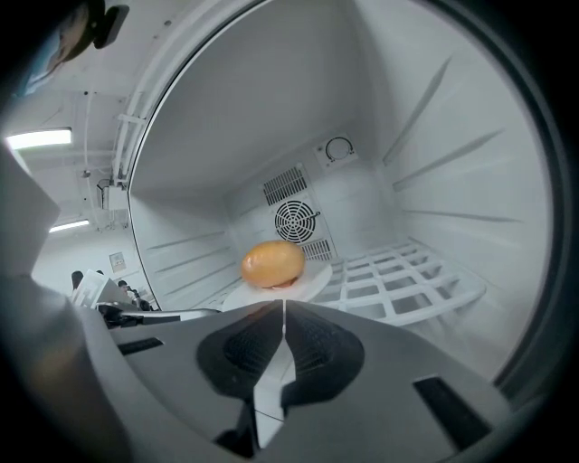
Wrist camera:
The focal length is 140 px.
<question>I need the width of the food at (x=276, y=264). [centimeters] Return JSON.</question>
<answer>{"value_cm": 5.7}</answer>
<question>Work out how far the food at (x=276, y=264) is from the camera's viewpoint. [centimeters] Return JSON.</question>
<answer>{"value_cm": 15.7}</answer>
<question>What would a ruler say the food at (x=276, y=264) is, lengthwise? [centimeters] Return JSON.</question>
<answer>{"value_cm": 8.0}</answer>
